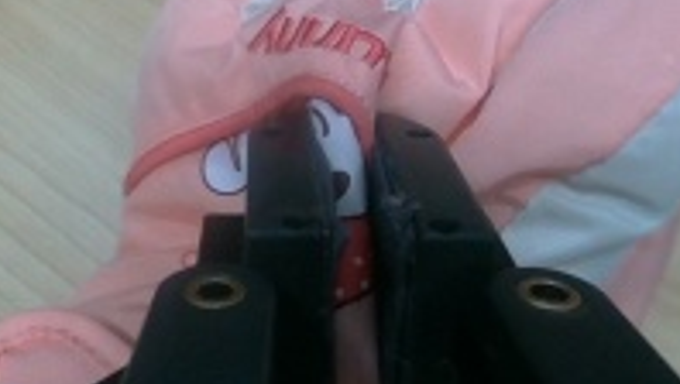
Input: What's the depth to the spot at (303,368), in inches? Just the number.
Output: 3.2
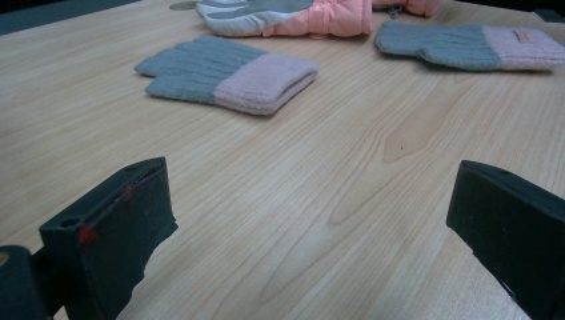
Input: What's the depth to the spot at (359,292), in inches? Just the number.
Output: 4.8
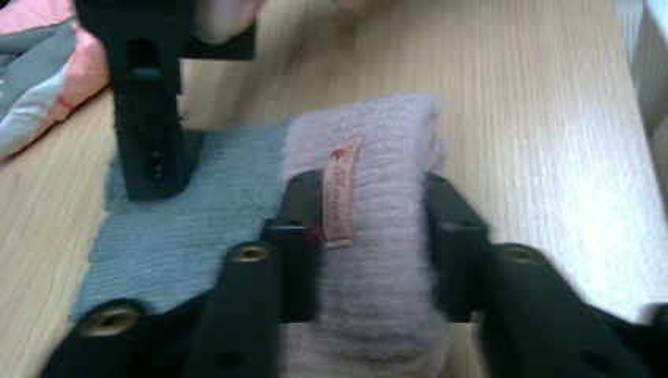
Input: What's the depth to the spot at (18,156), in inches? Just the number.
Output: 9.9
